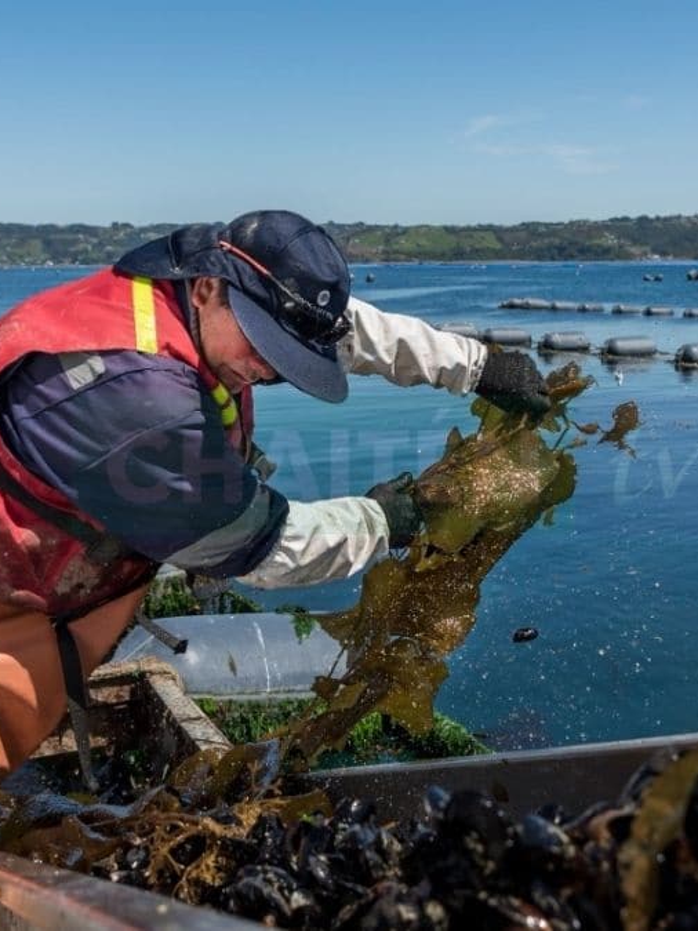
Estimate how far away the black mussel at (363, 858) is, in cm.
216.8
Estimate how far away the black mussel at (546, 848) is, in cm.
166.1
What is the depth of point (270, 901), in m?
2.133
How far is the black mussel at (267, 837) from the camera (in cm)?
243.9
